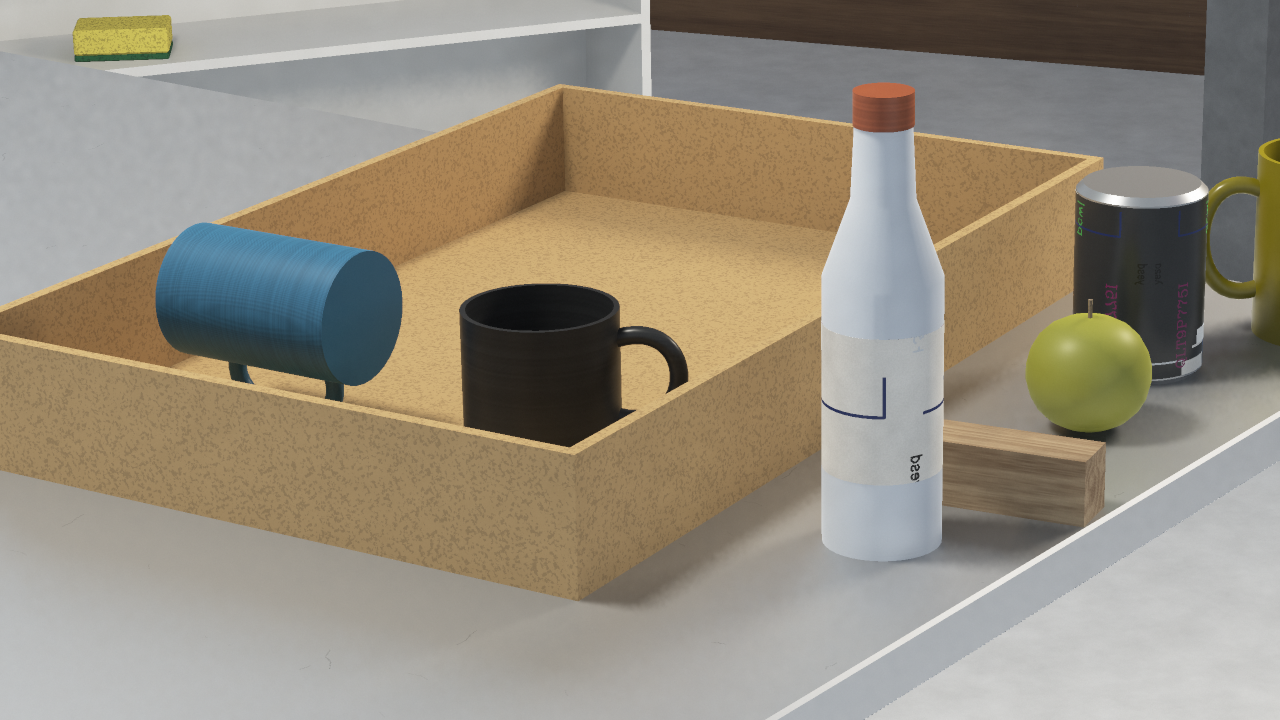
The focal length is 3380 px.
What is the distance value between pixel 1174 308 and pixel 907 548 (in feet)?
0.999

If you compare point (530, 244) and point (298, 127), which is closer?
point (530, 244)

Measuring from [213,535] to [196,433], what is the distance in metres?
0.054

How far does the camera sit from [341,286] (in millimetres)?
1782

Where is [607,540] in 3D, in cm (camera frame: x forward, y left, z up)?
(163.8, 1.6, -8.7)

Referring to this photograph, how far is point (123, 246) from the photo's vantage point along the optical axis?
86.64 inches

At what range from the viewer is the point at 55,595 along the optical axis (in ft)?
5.390

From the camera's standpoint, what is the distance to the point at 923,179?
2144 mm

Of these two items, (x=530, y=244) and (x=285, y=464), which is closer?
(x=285, y=464)

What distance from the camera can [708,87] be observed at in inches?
214.17

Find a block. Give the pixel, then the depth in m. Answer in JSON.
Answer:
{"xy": [1022, 473], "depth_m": 1.708}

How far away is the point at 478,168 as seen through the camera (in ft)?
7.221

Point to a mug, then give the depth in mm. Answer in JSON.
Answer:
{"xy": [279, 304], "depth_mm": 1786}

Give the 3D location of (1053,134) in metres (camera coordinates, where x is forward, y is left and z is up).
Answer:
(5.125, -0.627, 0.342)

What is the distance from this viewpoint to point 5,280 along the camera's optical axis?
2135 millimetres

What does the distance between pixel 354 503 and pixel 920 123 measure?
141.43 inches

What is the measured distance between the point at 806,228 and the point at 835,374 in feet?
1.843

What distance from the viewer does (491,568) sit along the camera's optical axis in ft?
5.403

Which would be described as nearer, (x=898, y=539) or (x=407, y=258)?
(x=898, y=539)
